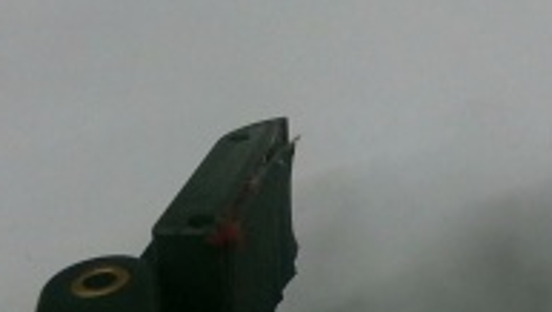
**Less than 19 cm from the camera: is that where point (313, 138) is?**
Yes.

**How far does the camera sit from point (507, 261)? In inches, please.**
4.7 in or so.

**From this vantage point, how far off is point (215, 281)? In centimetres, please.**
Close to 7.3 cm.

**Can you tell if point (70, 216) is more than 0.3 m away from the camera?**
No.

